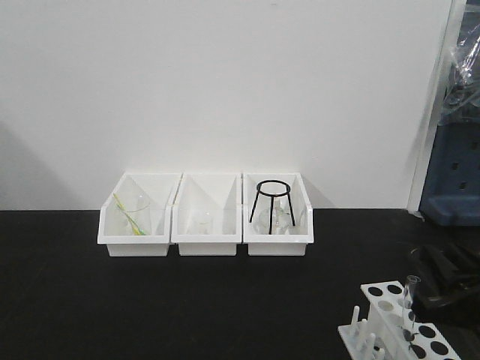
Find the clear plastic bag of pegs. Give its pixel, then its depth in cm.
(461, 104), 82.2 cm
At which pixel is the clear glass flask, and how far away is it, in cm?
(281, 226), 91.1 cm
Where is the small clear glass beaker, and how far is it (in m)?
(203, 219), 0.969 m
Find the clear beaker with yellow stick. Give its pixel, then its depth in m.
(137, 214), 0.985 m
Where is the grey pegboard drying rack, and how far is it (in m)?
(451, 195), 0.985 m
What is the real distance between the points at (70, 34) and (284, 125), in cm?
54.6
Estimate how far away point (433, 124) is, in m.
0.920
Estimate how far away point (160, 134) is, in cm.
94.0
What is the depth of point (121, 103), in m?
0.918
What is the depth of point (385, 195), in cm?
102.8
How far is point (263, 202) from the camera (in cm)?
101.0
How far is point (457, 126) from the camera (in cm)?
90.3
